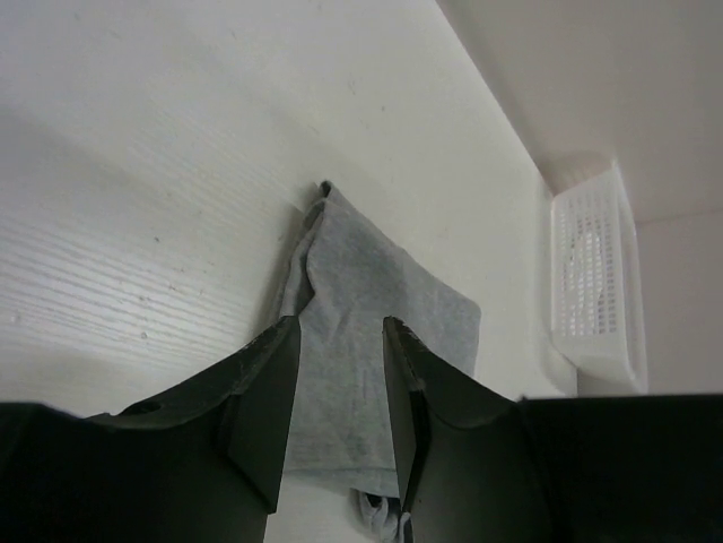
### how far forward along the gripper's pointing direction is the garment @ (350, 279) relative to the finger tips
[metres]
0.100

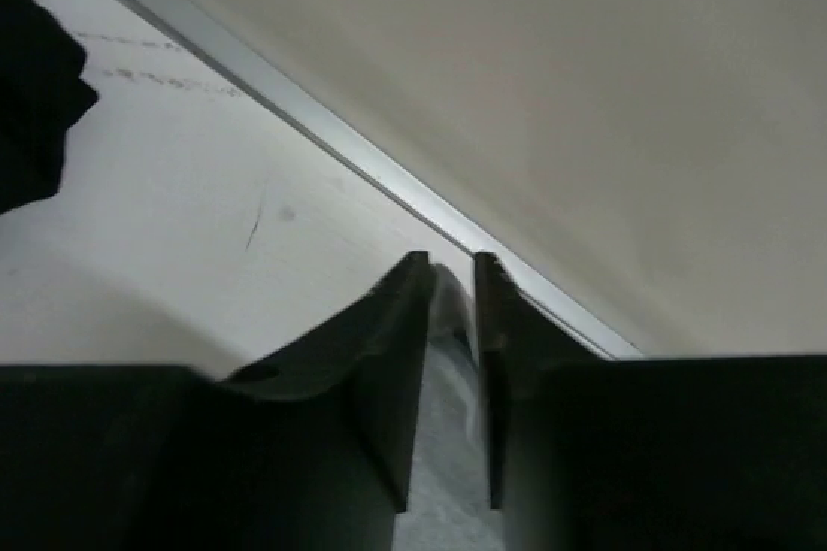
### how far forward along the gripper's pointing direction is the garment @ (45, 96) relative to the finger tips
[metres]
0.096

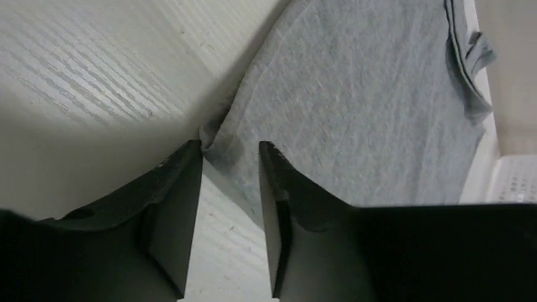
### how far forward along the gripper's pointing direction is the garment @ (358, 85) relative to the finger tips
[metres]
0.087

